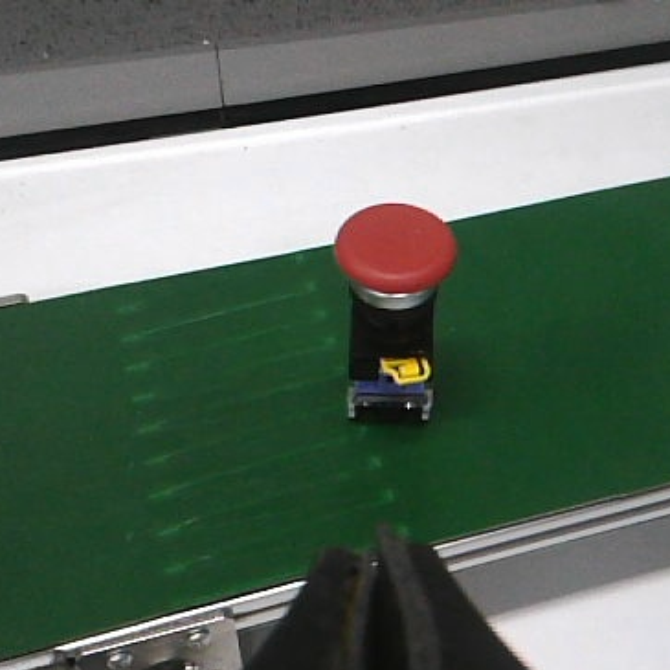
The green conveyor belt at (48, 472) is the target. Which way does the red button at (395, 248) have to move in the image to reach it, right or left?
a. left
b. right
a
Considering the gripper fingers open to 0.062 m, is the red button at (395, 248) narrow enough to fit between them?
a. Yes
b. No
a
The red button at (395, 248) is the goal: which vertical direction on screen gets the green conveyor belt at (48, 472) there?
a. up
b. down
a
